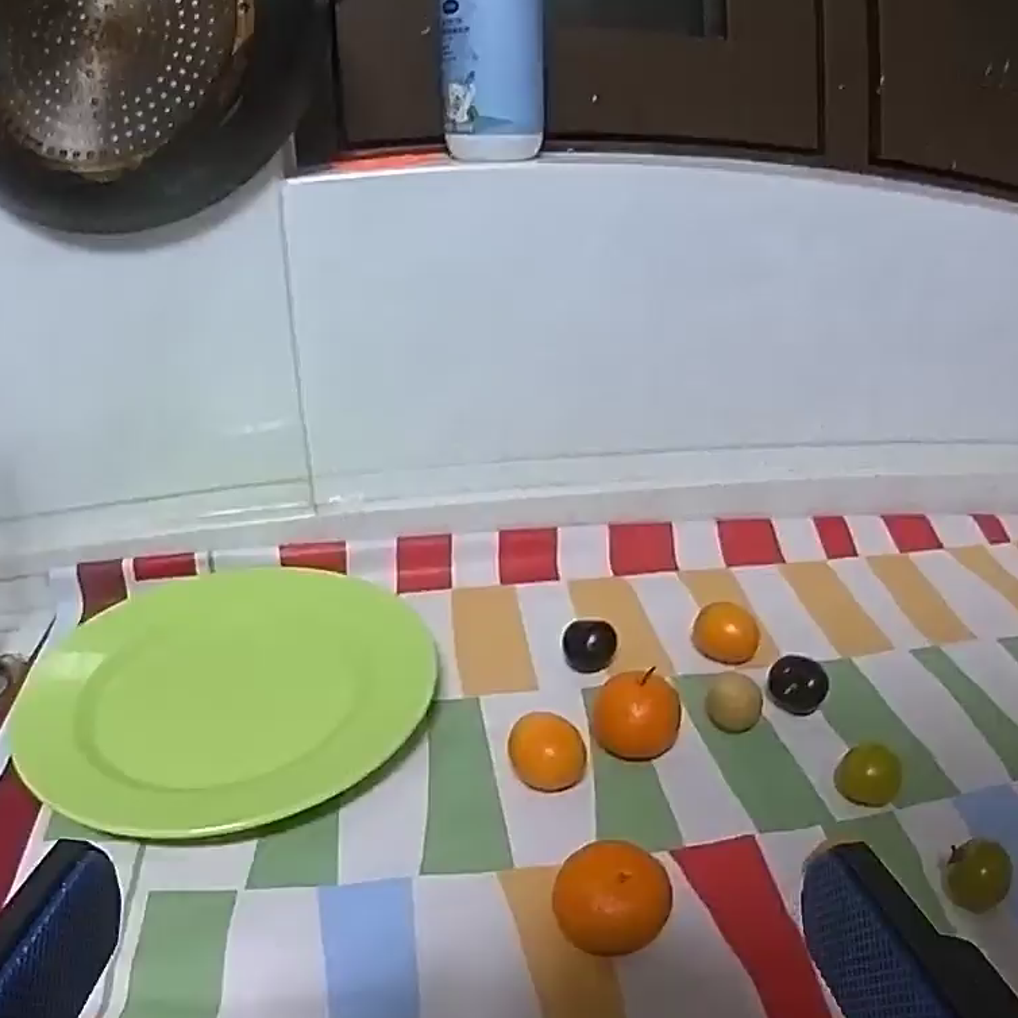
Would the green plate at (218, 704) appear on the right or left if this photo were shown mirrored?
right
The green plate at (218, 704) should sit in the middle of the final image. Trimming is not allowed, only adding canvas: which side, right or left?
left
If you swept your gaze across the photo from one side edge to the other, which edge, right or left, should you start from to reach the pan at (120, 93) as late as possible?
right
